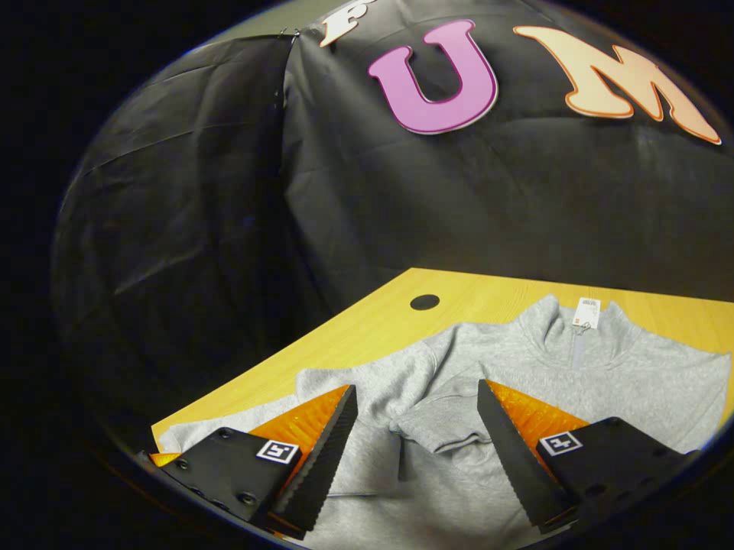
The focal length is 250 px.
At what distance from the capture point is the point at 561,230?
34.0cm

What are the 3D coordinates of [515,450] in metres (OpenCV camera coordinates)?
(0.054, 0.081, 0.060)

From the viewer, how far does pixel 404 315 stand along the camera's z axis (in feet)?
1.38

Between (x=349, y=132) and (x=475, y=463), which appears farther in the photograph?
(x=349, y=132)

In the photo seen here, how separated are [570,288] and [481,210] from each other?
0.25 m

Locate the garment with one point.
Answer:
[614, 383]

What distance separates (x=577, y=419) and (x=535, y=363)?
0.19 meters

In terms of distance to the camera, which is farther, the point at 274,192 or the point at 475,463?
the point at 274,192

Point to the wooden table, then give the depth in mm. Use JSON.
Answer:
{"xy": [491, 294], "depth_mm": 411}

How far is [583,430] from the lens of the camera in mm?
47

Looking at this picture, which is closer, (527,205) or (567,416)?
(567,416)

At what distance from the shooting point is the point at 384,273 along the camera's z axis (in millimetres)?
735

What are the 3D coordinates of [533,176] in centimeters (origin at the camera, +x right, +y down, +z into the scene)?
(28.1, -20.4, 32.8)

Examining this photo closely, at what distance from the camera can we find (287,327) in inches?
35.78

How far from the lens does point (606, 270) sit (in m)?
0.30

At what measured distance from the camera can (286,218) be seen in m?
0.83

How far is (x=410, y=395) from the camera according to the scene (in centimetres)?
23.2

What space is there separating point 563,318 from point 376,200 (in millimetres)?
511

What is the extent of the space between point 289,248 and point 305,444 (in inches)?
33.40

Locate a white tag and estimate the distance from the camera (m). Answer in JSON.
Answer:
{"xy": [586, 313], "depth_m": 0.254}

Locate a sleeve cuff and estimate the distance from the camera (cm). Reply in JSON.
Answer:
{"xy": [445, 432], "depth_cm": 15.8}
